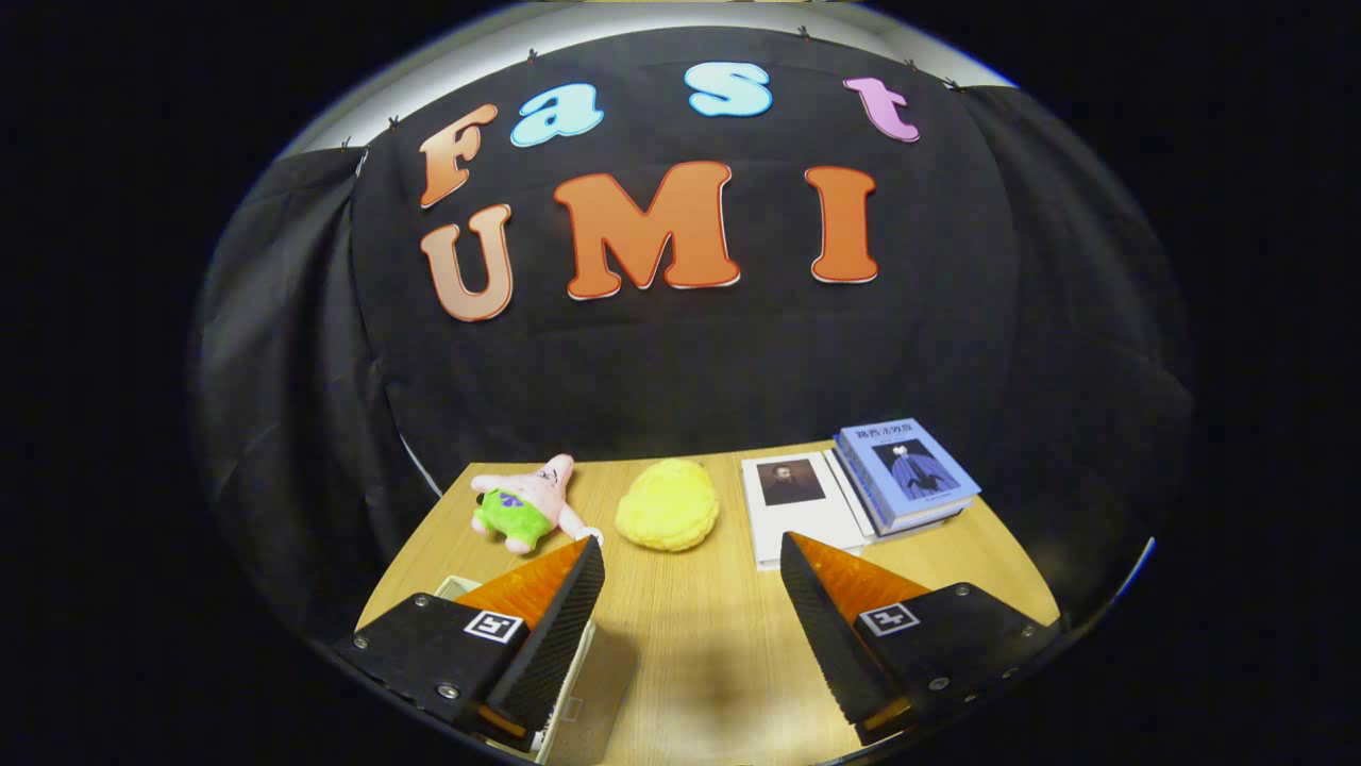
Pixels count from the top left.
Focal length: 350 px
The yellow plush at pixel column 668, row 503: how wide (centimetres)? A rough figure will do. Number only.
13

